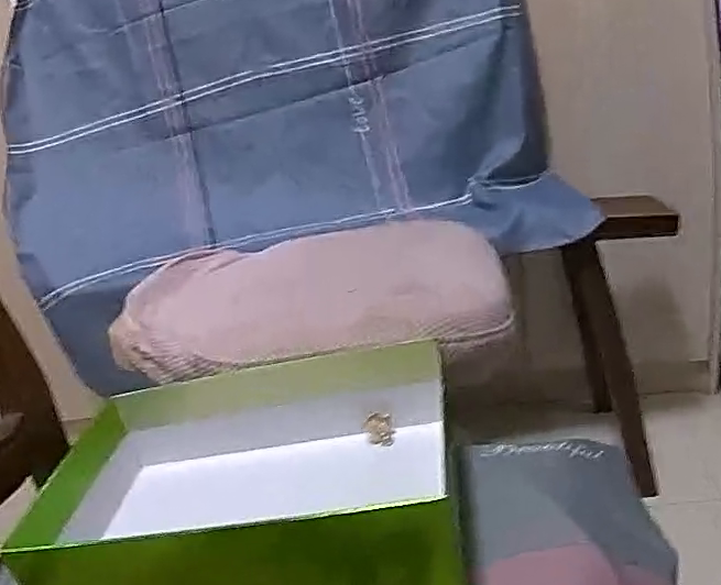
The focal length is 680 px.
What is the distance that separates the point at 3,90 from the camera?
1106mm

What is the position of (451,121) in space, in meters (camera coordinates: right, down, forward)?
(0.148, -0.292, 1.109)

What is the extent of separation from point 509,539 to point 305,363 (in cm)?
21.4

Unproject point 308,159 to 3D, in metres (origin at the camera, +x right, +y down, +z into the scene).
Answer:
(-0.088, -0.231, 1.152)

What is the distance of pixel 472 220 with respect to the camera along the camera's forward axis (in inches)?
41.00

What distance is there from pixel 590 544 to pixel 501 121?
882mm

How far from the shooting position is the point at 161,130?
45.07 inches

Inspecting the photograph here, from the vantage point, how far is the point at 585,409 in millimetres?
1273

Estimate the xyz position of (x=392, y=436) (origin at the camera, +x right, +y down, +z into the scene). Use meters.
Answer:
(0.024, 0.108, 0.505)

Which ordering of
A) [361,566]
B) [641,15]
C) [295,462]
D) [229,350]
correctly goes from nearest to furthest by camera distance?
[361,566]
[295,462]
[229,350]
[641,15]

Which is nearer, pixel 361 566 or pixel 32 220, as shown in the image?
pixel 361 566

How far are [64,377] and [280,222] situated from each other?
0.681 m

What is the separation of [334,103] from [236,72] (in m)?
0.178

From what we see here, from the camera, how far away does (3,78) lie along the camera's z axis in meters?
1.107

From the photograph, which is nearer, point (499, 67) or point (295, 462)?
point (295, 462)

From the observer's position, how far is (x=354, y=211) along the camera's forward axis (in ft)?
3.773

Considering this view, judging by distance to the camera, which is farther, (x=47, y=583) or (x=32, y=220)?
(x=32, y=220)

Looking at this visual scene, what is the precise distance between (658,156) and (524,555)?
996mm

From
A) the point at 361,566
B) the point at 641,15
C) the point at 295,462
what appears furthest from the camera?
the point at 641,15

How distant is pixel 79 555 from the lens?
1.102ft

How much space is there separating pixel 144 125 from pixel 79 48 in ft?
0.684

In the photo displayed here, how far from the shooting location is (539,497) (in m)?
0.397

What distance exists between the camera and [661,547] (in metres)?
0.370
